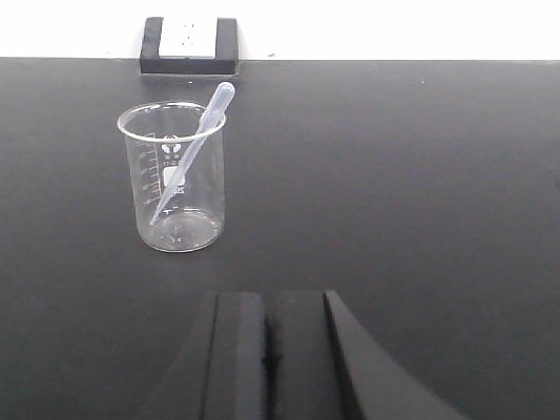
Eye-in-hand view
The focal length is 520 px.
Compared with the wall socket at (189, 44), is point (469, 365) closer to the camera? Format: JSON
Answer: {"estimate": true}
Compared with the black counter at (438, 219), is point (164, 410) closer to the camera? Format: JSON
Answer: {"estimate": true}
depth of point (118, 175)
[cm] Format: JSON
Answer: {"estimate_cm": 48.7}
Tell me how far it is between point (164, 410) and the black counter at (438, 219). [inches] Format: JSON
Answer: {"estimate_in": 14.9}
